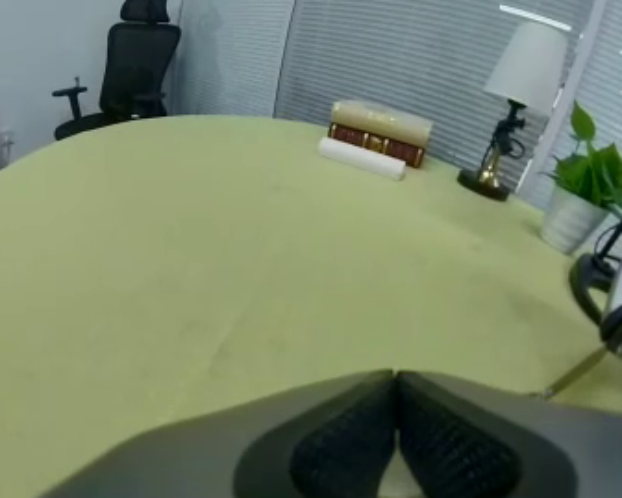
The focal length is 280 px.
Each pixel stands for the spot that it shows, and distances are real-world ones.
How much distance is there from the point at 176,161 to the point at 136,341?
291mm

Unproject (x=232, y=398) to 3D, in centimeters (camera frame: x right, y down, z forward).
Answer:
(-4.3, 7.7, 14.1)

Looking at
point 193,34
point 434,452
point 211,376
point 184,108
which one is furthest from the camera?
point 184,108

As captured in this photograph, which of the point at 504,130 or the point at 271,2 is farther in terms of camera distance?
the point at 271,2

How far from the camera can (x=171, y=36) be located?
4.475 feet

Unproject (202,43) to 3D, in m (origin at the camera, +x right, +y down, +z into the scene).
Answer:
(-0.689, -1.156, 1.407)

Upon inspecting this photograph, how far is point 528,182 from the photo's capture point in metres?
0.630

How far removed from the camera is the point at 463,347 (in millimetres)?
178

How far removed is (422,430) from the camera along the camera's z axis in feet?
0.268

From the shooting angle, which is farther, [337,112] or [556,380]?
[337,112]

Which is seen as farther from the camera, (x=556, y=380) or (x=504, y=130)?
(x=504, y=130)

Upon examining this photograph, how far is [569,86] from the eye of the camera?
1.547 ft

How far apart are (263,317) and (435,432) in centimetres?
13.4

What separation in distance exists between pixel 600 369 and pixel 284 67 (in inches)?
53.32

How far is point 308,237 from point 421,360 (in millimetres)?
154

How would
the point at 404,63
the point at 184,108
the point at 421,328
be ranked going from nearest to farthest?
the point at 421,328, the point at 404,63, the point at 184,108

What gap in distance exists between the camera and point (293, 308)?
0.198m

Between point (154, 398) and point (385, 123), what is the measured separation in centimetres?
58.7

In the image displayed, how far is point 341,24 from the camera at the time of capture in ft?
2.812

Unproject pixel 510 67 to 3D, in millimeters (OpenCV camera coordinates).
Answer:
(366, -358, 383)

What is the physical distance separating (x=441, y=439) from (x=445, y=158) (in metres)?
0.899

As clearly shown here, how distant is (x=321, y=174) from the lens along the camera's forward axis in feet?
1.381

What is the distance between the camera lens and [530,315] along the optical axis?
20.9 cm
